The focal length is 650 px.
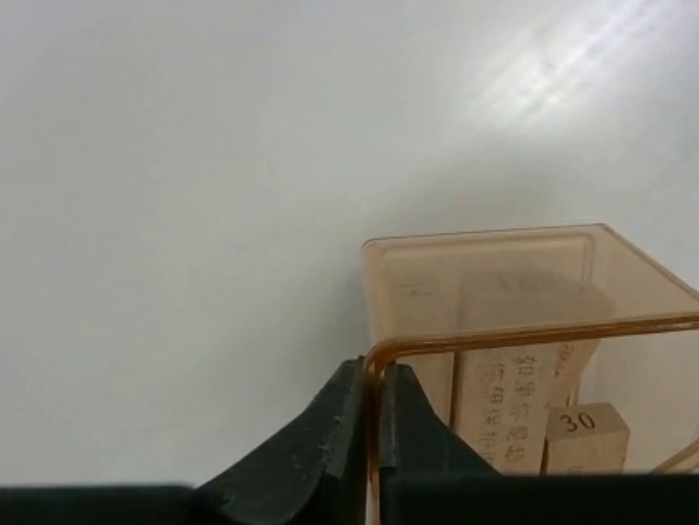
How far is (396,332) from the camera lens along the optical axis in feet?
0.47

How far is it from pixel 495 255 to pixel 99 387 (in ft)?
0.57

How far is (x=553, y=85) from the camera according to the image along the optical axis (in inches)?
8.45

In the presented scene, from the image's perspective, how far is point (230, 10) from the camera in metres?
0.23

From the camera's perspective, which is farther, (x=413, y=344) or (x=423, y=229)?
(x=423, y=229)

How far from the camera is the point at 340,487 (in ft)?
0.28

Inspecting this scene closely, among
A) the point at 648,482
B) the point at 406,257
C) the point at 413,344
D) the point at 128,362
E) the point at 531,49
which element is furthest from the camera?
the point at 128,362

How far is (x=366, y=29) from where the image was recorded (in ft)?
0.74

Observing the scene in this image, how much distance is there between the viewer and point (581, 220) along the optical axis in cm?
21.9

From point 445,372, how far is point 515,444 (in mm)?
25

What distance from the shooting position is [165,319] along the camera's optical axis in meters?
0.26

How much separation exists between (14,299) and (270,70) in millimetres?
139

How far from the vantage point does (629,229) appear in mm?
216

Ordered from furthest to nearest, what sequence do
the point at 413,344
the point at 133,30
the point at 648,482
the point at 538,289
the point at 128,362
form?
the point at 128,362, the point at 133,30, the point at 538,289, the point at 413,344, the point at 648,482

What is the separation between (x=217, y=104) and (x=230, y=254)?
5.4 centimetres

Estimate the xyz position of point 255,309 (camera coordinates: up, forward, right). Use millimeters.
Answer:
(-18, 249, -35)

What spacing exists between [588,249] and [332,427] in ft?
0.37

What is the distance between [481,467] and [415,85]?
0.543 feet

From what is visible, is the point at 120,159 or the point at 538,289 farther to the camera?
the point at 120,159

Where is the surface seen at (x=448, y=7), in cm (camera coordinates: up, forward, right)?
(8.4, 21.8, 3.3)

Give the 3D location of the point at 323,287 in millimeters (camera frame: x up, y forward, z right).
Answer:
(-9, 242, -9)

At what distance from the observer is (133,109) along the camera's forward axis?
24.7 cm

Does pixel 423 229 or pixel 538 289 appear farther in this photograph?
pixel 423 229
